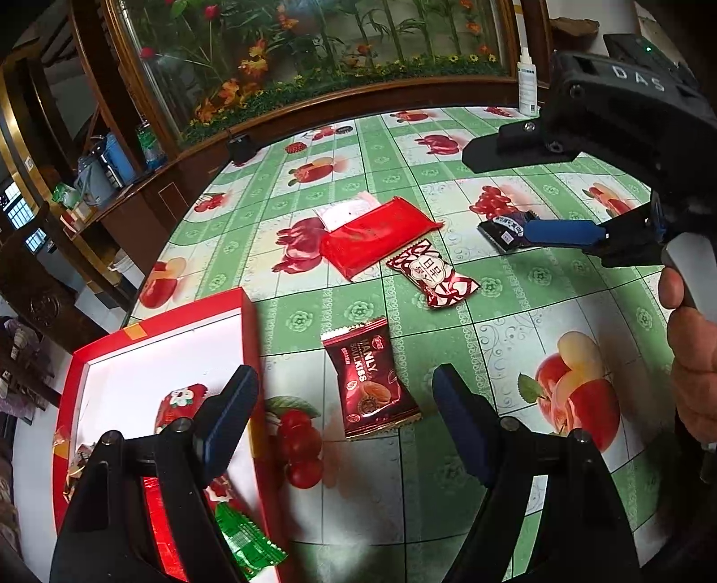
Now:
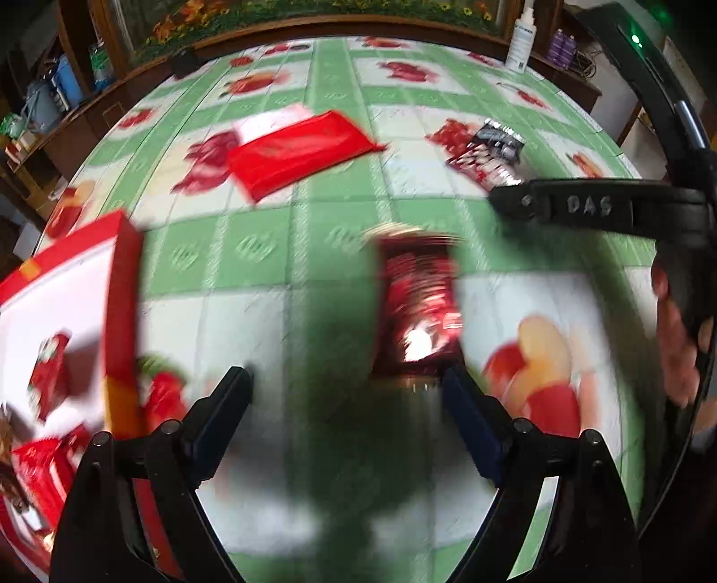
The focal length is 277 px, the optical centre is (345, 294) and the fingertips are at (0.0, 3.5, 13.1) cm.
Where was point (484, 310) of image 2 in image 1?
[531, 335]
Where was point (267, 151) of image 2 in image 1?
[352, 236]
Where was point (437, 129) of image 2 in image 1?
[477, 198]
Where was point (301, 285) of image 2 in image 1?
[399, 336]
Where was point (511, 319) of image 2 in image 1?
[552, 339]
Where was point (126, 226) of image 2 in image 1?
[245, 299]
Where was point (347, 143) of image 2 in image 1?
[413, 224]
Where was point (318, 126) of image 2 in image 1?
[388, 212]
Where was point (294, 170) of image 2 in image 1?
[377, 250]
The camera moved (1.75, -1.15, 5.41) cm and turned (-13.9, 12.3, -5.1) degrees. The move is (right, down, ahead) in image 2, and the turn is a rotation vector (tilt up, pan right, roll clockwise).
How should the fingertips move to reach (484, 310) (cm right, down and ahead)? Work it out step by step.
In image 1: (531, 335)
Lens distortion: too large to triangulate
Depth by eye ≈ 12.9 cm
Right of the camera ≈ 7.2 cm
Down from the camera ≈ 0.8 cm
From the fingertips = (right, down, depth) − fingertips = (7.2, 0.8, 12.9) − (0.0, 3.5, 13.1) = (7.2, -2.7, -0.2) cm
If I closed now, would that point be between the fingertips? no
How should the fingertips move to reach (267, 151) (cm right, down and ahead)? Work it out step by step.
In image 1: (352, 236)
Lens distortion: too large to triangulate
Depth by eye ≈ 16.4 cm
Right of the camera ≈ -5.3 cm
Down from the camera ≈ -9.6 cm
From the fingertips = (right, down, depth) − fingertips = (-5.3, -9.6, 16.4) − (0.0, 3.5, 13.1) = (-5.3, -13.1, 3.3) cm
If I closed now, would that point be between the fingertips? no
